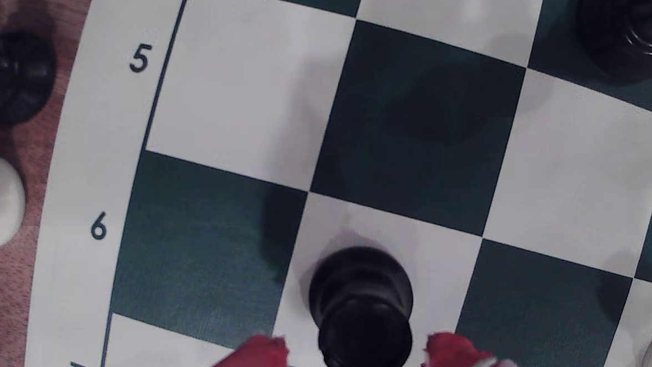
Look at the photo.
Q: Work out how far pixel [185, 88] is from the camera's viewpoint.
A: 14.2cm
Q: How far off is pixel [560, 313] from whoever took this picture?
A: 14.2cm
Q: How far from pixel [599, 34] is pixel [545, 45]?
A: 1.3cm
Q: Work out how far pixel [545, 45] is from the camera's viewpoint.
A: 13.9cm
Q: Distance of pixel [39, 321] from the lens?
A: 14.6cm
